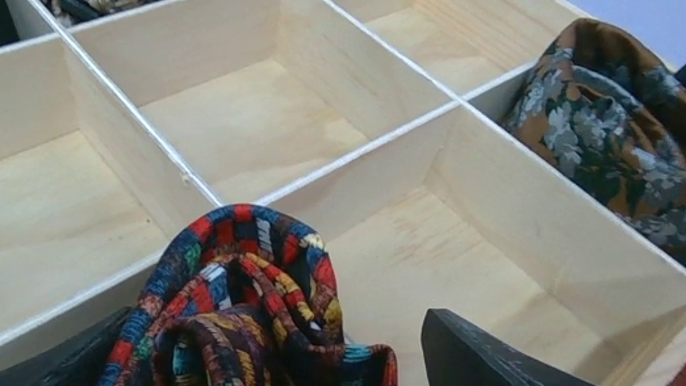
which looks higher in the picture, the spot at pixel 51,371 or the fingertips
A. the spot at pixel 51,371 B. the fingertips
B
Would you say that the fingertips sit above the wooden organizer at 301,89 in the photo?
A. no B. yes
A
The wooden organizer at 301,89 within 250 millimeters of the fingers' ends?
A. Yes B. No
A
